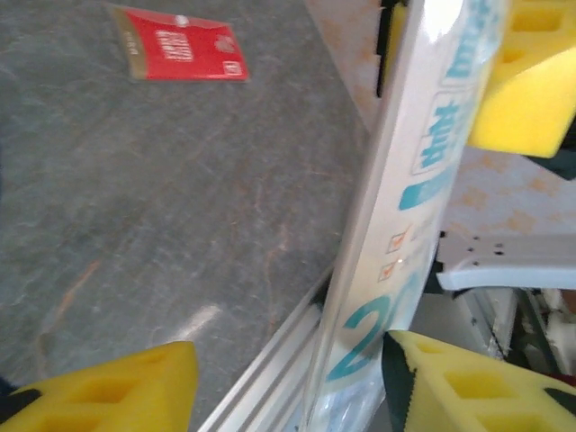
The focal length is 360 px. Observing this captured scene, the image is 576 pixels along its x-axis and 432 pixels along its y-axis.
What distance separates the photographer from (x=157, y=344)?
339 mm

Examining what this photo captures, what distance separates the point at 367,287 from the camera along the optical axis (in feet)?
0.248

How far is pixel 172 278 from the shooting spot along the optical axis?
36.2cm

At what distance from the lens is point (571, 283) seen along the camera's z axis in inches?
14.39

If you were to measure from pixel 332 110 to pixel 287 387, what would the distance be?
441mm

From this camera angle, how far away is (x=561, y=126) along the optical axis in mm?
89

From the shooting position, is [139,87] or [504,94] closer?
[504,94]

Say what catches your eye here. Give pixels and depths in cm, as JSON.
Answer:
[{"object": "pack", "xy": [405, 207], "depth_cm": 6.9}, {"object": "red packet", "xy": [180, 54], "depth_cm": 41.3}]

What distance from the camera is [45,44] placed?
1.059 feet

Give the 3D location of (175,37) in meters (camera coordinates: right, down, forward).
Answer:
(-0.127, -0.211, 0.413)

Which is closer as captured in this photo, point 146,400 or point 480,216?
point 146,400

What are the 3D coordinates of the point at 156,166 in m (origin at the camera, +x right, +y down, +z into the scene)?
(-0.135, -0.054, 0.374)

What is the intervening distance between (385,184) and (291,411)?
43.8cm

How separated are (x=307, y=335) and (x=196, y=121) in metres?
0.306

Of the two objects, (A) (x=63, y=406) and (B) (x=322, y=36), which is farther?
(B) (x=322, y=36)

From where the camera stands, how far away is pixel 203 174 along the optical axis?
0.412 metres

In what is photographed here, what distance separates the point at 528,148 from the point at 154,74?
1.273ft

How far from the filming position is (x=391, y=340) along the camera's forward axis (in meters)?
0.084
